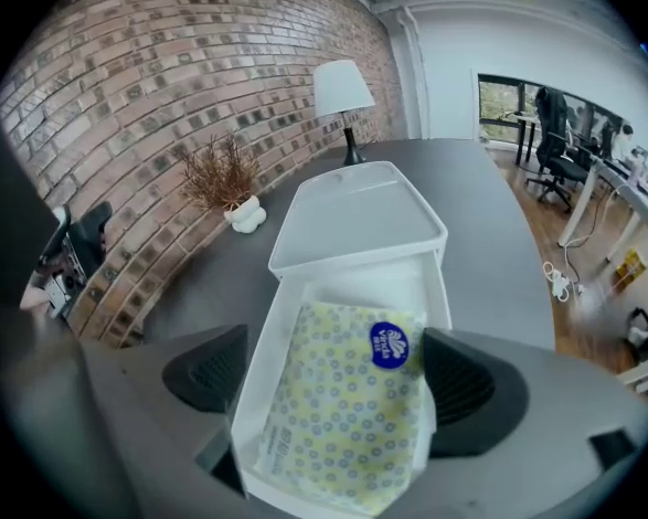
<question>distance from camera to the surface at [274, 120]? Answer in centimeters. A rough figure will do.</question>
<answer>Around 55 cm.</answer>
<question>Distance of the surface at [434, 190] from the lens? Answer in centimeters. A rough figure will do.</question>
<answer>About 31 cm from the camera.</answer>
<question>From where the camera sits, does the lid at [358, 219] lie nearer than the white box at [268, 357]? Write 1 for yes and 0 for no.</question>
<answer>0</answer>
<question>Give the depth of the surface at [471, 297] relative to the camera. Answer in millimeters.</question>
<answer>It's 160 mm away.</answer>
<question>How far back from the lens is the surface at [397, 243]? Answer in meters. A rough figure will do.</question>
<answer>Approximately 0.15 m.</answer>
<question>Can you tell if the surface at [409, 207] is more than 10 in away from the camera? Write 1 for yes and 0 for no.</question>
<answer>0</answer>
